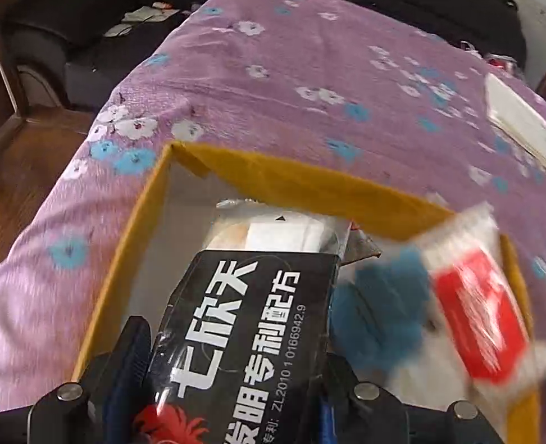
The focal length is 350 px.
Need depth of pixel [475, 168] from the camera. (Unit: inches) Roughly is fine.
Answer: 12in
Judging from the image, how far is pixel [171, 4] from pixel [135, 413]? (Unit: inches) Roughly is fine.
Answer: 55in
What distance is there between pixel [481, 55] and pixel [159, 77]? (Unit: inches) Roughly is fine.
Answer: 57in
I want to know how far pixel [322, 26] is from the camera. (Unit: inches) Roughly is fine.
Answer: 16in
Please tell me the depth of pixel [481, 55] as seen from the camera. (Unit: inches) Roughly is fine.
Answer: 45in
